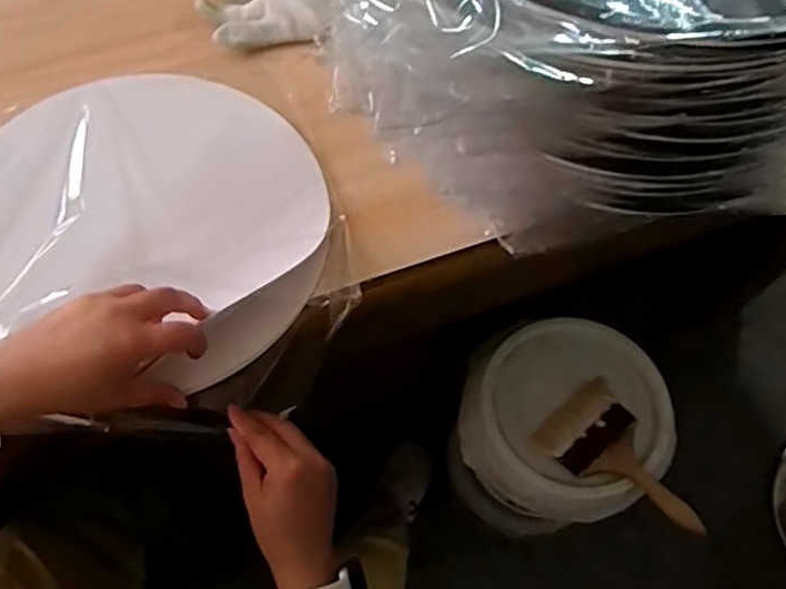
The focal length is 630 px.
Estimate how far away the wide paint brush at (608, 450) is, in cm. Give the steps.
Edge pixels: (584, 384), (704, 536)
True span across the line of sight ≈ 24.0 cm
Apparent span = sqrt((704 - 584)^2 + (536 - 384)^2) = 194 px
Distance = focal length * true span / apparent span = 630 * 24.0 / 194 = 77.9 cm
